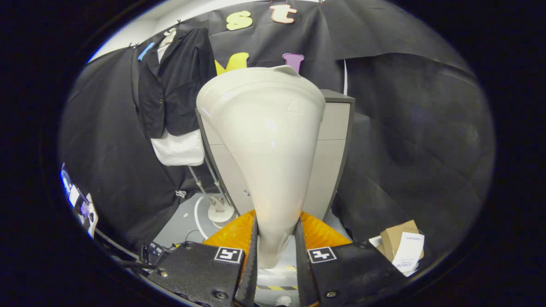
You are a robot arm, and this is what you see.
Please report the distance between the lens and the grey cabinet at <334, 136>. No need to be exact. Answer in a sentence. The distance from the camera to the grey cabinet at <334, 136> comes out to 44 cm.
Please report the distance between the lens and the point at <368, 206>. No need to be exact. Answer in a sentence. The distance from the camera to the point at <368, 206> comes out to 75 cm.
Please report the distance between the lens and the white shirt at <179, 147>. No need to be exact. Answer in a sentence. The distance from the camera to the white shirt at <179, 147> comes out to 53 cm.
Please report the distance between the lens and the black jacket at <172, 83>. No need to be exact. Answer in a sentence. The distance from the camera to the black jacket at <172, 83> comes out to 41 cm.
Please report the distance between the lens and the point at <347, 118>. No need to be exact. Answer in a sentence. The distance from the camera to the point at <347, 118> comes out to 40 cm.
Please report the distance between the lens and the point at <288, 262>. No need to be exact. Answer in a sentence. The distance from the camera to the point at <288, 262> comes out to 75 cm.
